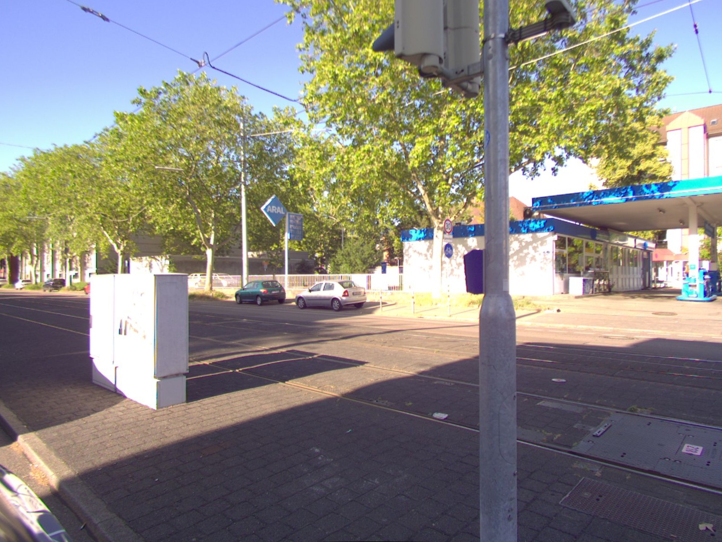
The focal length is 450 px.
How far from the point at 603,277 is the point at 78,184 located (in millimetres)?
40859

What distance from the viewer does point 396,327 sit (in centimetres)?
1259

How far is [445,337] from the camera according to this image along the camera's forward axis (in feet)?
33.3

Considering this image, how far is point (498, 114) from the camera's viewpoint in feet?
6.07

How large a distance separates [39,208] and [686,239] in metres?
71.2

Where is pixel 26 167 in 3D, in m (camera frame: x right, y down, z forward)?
(-37.34, -11.21, 51.72)

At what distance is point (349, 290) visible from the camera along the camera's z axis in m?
21.1

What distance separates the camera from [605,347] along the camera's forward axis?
846cm

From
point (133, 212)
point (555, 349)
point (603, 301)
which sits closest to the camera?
point (555, 349)

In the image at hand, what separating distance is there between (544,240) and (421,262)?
25.7ft

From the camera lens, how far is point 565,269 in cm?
2414

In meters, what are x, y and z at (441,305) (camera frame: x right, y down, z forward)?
(3.78, 1.53, 20.72)

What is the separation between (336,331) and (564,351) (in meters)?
5.43

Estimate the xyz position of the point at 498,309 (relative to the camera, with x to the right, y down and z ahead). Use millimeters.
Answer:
(5773, 1571, 18607)

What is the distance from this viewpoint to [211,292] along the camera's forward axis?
3254 cm

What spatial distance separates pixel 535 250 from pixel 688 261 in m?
29.2

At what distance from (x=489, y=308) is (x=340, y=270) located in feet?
52.4

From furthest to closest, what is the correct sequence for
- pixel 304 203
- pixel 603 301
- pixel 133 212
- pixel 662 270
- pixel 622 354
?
pixel 662 270
pixel 133 212
pixel 304 203
pixel 603 301
pixel 622 354

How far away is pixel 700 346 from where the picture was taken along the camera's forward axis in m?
8.64

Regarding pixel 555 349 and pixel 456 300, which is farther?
pixel 456 300

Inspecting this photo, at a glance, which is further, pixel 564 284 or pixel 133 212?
pixel 133 212

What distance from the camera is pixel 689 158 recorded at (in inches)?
1890
